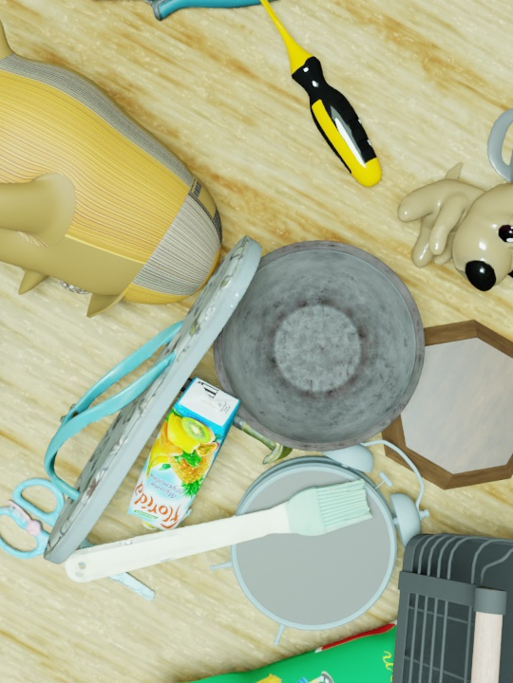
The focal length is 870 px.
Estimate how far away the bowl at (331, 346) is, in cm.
62.9
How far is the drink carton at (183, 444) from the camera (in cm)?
60.9
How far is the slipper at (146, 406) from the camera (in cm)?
58.9
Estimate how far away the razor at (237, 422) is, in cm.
64.6
